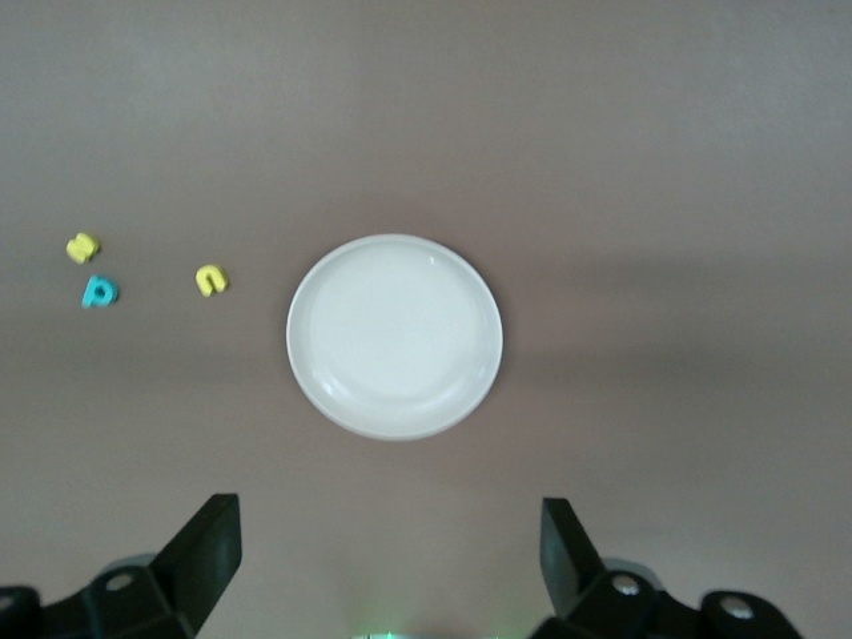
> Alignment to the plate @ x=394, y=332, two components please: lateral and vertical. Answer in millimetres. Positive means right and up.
(-19, 12)
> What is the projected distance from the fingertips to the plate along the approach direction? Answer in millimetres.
331
